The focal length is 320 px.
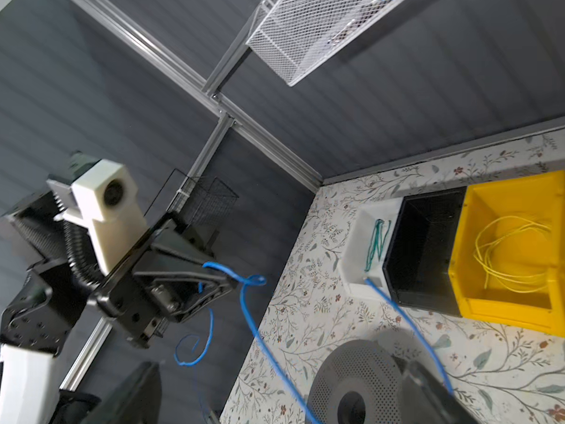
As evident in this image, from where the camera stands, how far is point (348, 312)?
0.68 m

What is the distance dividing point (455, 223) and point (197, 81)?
0.76 metres

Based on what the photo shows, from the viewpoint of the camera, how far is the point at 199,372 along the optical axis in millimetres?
907

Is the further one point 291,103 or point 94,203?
point 291,103

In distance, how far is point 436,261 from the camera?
0.56m

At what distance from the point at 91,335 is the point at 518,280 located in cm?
87.6

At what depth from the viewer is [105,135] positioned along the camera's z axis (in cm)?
81.6

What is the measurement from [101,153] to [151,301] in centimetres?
68.6

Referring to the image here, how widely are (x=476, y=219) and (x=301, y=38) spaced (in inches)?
15.08

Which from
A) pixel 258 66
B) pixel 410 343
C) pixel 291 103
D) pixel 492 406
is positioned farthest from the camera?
pixel 291 103

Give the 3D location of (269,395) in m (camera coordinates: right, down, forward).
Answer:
(-0.032, 0.399, 0.752)

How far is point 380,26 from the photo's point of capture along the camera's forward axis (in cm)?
53.8

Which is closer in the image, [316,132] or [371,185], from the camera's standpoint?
[371,185]

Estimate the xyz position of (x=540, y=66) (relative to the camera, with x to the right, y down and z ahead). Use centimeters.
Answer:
(39.7, -21.0, 48.0)

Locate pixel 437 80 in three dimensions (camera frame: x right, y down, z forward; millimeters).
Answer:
(288, -231, 582)

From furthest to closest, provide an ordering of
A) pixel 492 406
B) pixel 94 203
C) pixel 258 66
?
pixel 258 66
pixel 492 406
pixel 94 203

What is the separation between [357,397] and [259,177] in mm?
676

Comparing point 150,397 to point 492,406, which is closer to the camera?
point 150,397

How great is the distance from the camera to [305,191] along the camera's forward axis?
1.11m

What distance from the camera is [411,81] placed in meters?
0.61

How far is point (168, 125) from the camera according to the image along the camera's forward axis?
89.5cm

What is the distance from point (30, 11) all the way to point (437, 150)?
1.03m

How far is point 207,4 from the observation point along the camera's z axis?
2.189 ft
